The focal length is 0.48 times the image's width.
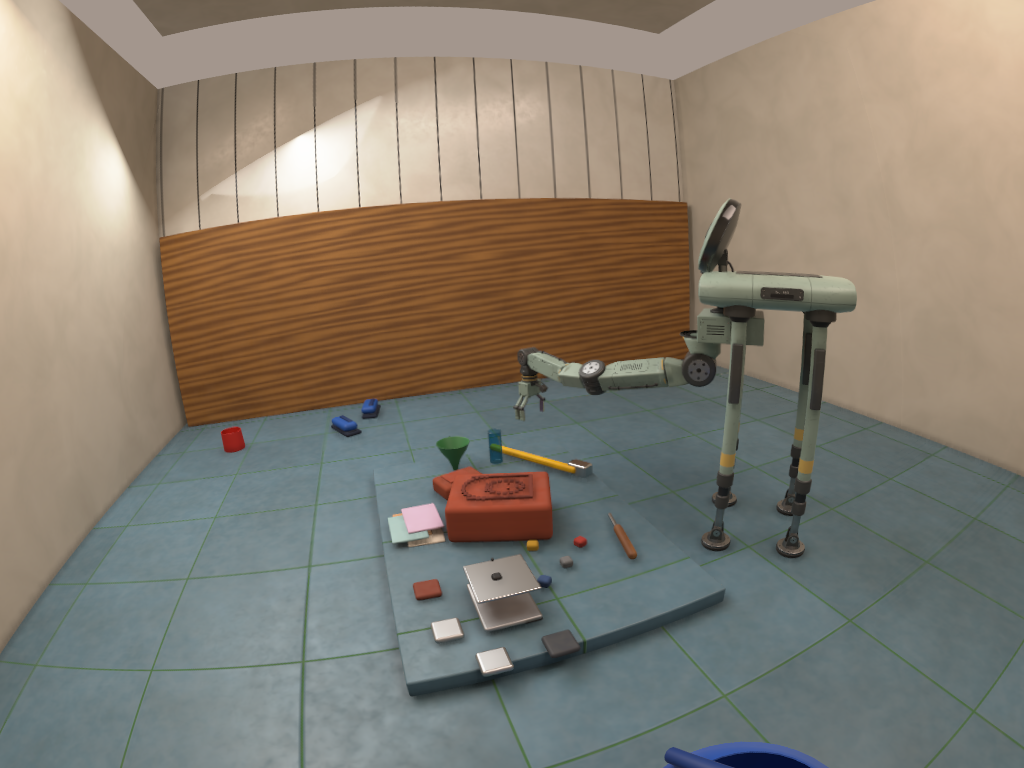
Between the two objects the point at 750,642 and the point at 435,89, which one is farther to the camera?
the point at 435,89

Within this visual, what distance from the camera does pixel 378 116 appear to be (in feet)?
9.638

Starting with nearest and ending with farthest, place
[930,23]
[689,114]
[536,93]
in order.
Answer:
[930,23] < [536,93] < [689,114]

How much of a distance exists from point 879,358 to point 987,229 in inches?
38.62

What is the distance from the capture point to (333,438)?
8.595 ft

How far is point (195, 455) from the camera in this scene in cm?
240.9

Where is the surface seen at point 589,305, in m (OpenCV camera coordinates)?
(0.571, -0.578, 3.594)

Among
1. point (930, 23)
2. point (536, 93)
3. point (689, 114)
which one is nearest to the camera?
point (930, 23)

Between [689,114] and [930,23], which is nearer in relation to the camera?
[930,23]

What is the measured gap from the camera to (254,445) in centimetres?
254.7

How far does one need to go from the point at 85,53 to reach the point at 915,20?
4.168 m

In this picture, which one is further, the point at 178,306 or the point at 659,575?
the point at 178,306

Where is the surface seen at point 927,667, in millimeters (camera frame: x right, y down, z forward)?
(1004, 685, 757)

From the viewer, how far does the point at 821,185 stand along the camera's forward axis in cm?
241.6

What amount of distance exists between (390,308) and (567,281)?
1.264m

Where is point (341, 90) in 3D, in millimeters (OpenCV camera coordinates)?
(-1152, -1983, 2813)

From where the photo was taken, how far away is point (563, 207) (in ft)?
11.019

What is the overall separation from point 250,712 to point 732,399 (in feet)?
4.852

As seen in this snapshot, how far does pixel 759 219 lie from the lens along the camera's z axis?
2.993 meters

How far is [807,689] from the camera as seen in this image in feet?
2.715

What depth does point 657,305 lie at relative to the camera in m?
3.771

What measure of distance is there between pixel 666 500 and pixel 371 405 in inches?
74.23

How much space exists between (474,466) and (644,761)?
56.81 inches
